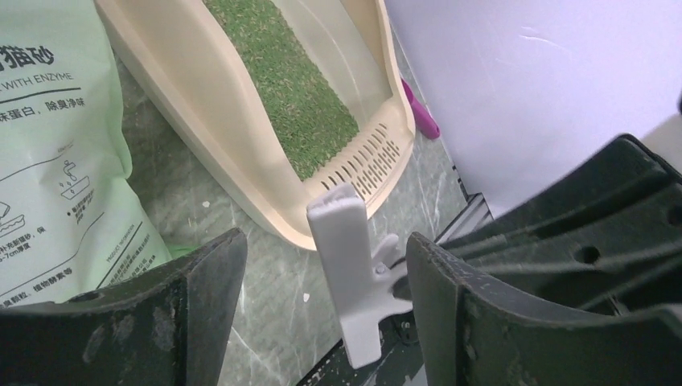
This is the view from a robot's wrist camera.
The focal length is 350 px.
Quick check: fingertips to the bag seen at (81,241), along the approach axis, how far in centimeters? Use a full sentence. Along the tool axis, the bag sits beyond the tool tip by 2.0 cm.
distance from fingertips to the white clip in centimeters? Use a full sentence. The white clip sits 2.2 cm from the gripper's fingertips.
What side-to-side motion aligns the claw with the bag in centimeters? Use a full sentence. Compared with the fingertips, the bag sits off to the side by 14.0 cm to the left.
